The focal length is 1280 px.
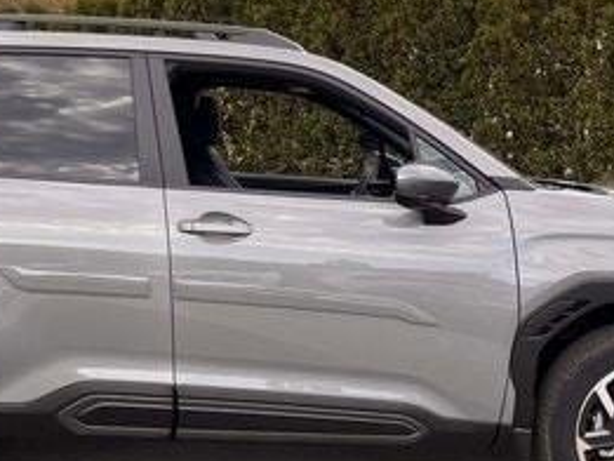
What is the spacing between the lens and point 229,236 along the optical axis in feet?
14.9

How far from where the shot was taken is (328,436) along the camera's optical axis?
462cm

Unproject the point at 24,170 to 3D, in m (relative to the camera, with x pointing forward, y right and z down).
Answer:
(4.63, -1.03, -0.22)

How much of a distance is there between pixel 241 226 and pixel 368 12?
27.0 feet

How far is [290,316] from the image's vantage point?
14.8 feet

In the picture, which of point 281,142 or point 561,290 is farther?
point 281,142

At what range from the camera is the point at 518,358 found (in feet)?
15.0

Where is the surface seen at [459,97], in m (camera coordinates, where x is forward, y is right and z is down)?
(12.06, 1.44, -1.26)

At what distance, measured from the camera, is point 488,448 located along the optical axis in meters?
4.72

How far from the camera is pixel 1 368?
4549 mm

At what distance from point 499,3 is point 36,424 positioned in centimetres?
816

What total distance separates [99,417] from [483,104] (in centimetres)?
792

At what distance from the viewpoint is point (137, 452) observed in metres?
5.71

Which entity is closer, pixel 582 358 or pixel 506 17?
pixel 582 358

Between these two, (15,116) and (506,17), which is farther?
(506,17)

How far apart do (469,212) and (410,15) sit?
25.6 feet

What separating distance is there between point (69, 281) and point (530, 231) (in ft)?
5.42

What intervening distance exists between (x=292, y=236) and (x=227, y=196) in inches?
11.5

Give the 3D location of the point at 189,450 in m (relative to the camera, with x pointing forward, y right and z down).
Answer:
(5.76, -0.53, 0.98)

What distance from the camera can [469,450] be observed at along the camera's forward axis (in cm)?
473

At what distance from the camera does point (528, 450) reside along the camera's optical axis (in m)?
4.71
